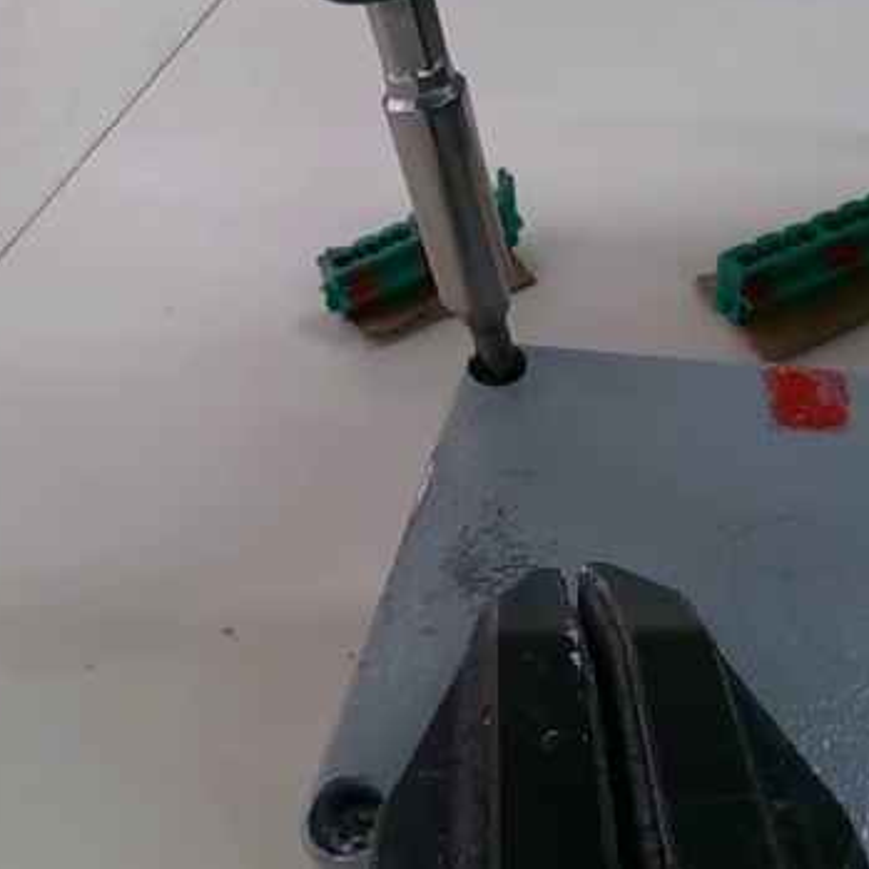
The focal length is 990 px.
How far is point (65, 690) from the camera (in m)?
0.17
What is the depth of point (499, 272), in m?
0.12
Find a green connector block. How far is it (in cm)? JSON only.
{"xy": [763, 275], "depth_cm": 20.0}
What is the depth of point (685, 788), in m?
0.07
